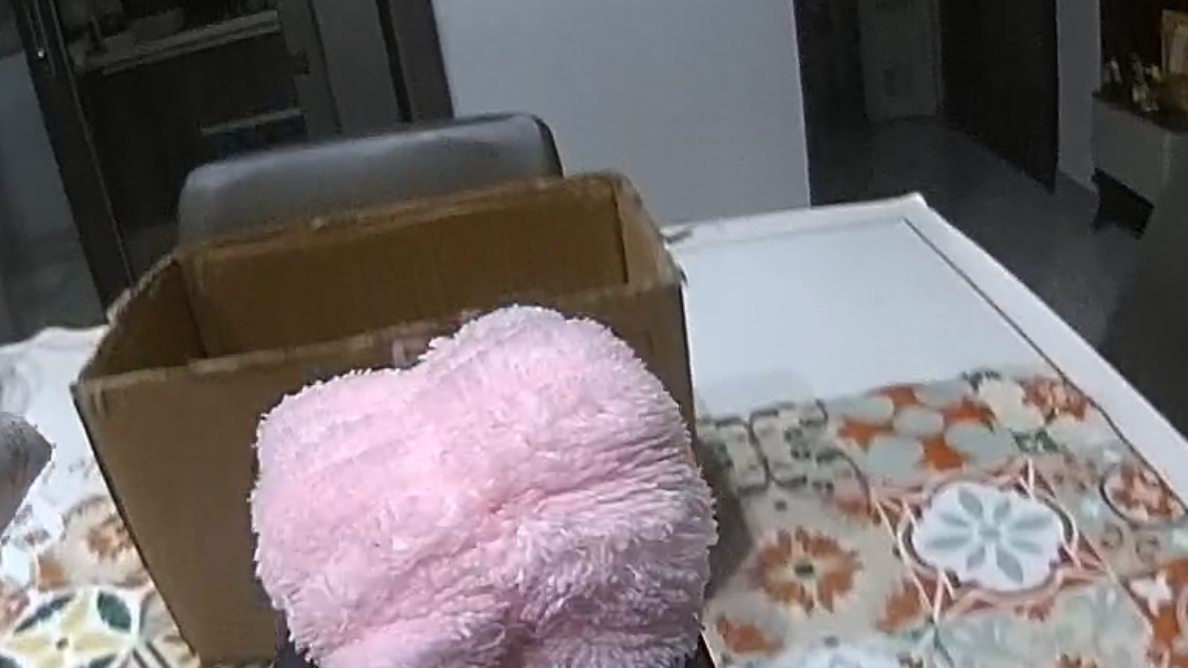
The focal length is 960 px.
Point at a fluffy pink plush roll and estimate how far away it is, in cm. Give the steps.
Position in the image: (486, 530)
Endpoints: (292, 638), (700, 474)
Span in the image = sqrt((700 - 292)^2 + (638 - 474)^2) = 440 px
True span: about 4.9 cm
Distance = focal length * true span / span in the image = 960 * 4.9 / 440 = 10.7 cm
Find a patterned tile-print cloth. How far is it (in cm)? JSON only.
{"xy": [986, 614], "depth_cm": 34.7}
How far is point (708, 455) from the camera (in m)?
0.488
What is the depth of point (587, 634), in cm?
9.9
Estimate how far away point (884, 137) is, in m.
3.259
